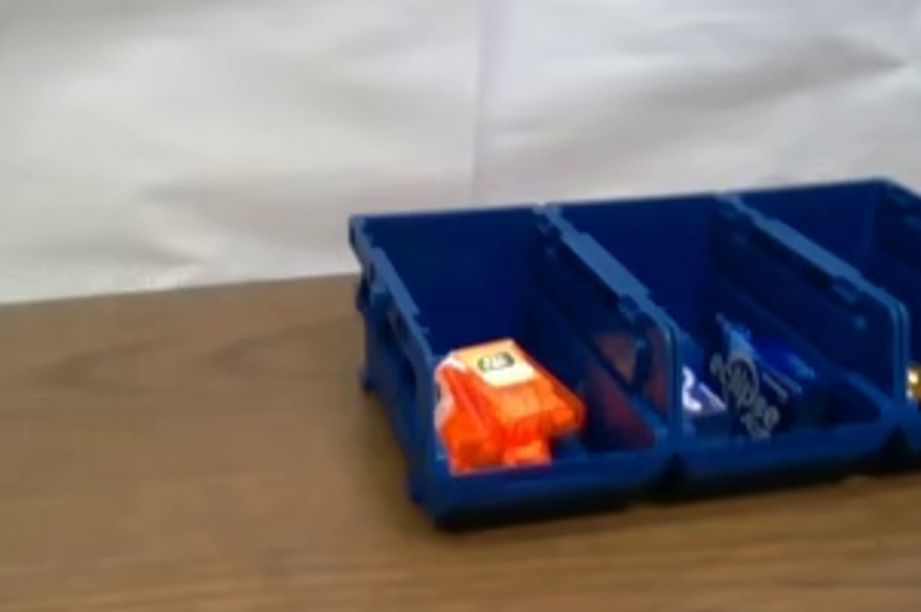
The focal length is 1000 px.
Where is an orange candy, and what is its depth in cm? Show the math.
Pixel: (503, 411)
Opposite edges: (438, 410), (575, 397)
Size in the image = sqrt((575 - 438)^2 + (410 - 397)^2) = 138 px
True size: about 5.7 cm
Depth = focal length * true size / size in the image = 1000 * 5.7 / 138 = 41.3 cm
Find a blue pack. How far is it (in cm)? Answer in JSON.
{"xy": [803, 332], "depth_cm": 45.2}
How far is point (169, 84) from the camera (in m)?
0.540
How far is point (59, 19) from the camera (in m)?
0.515
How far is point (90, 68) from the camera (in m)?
0.529
